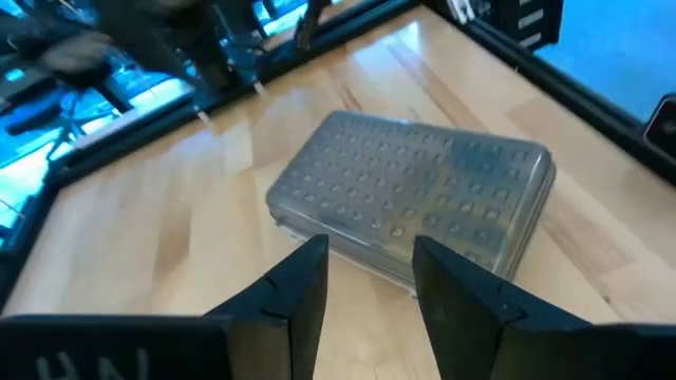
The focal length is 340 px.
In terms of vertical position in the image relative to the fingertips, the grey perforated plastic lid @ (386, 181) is further up.
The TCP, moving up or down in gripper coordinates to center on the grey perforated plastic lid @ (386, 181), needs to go 21 millimeters down.
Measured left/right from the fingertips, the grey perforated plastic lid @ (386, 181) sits 22 millimeters right.
